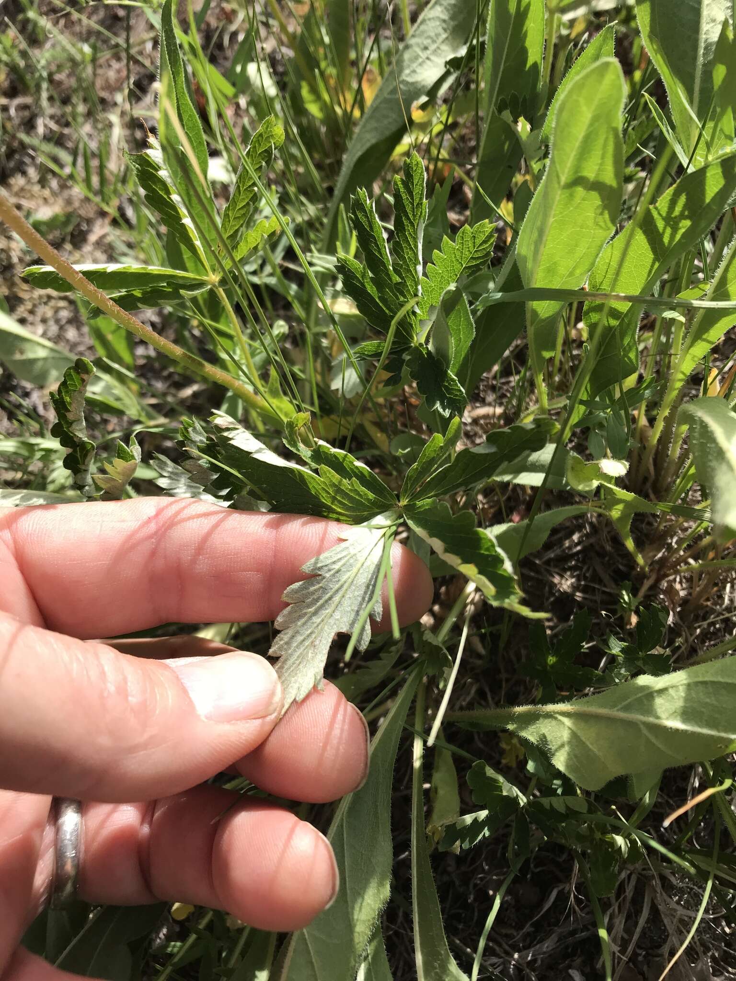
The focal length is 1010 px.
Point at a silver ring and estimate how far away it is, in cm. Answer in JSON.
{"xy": [66, 851], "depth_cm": 17.3}
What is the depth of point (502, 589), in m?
0.133
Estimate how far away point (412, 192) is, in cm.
14.8
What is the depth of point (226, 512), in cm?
17.1
